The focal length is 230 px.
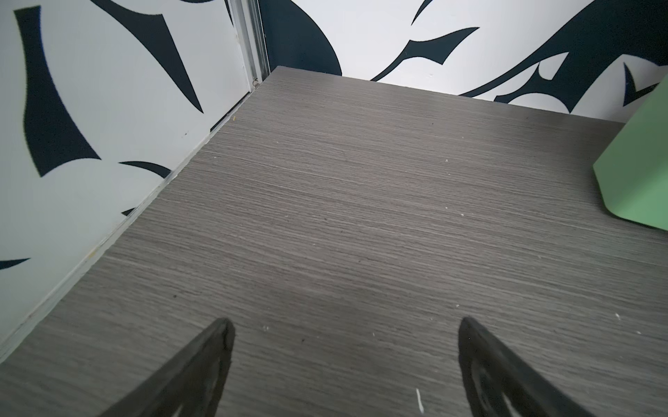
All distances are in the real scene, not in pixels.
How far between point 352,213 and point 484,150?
0.193 metres

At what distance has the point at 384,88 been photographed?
381mm

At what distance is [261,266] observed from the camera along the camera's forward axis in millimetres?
185

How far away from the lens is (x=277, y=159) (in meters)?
0.266

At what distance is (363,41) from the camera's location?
38.6cm

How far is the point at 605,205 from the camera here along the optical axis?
22.9 cm

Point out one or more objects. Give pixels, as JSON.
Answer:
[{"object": "small green cup", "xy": [636, 173]}]

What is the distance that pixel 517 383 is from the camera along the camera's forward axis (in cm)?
5.9

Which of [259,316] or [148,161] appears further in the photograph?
[148,161]

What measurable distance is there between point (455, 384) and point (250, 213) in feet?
0.643

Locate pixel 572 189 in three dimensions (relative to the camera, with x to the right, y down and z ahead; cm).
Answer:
(24.8, -0.9, 25.1)

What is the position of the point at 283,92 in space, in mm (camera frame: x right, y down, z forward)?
(-92, -155, 359)

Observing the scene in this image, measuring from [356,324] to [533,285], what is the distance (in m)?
0.143

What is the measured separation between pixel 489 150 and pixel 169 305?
35.3cm

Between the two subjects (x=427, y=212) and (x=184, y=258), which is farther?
(x=427, y=212)

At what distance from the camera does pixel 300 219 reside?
0.706 feet

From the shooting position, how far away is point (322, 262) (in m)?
0.189

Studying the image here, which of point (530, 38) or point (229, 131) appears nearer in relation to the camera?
point (229, 131)
